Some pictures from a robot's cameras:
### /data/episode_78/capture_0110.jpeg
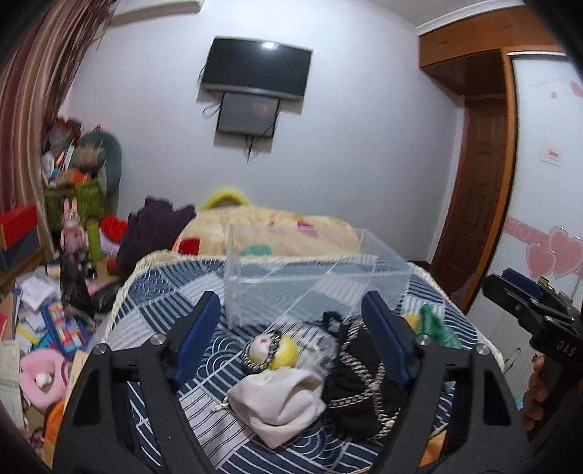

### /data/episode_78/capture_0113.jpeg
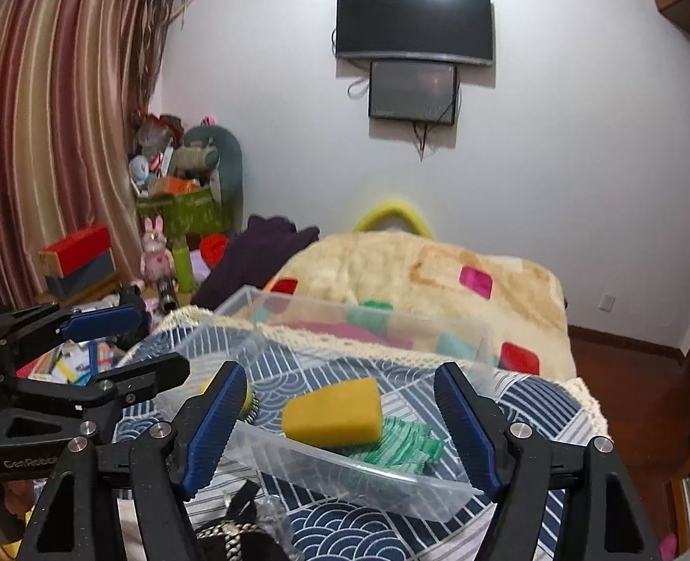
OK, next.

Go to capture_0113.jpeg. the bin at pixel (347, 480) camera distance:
0.16 metres.
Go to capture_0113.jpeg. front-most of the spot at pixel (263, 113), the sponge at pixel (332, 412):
The sponge at pixel (332, 412).
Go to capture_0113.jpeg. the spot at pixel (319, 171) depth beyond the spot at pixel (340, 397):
1.36 metres.
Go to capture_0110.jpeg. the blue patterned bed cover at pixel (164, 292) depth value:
0.29 metres.
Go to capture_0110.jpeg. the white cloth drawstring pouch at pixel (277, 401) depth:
0.12 metres.
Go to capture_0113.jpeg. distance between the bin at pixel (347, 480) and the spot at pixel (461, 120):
1.45 metres.
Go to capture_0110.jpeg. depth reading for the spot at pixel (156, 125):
1.25 metres.
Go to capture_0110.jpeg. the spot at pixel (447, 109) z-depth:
1.65 metres.
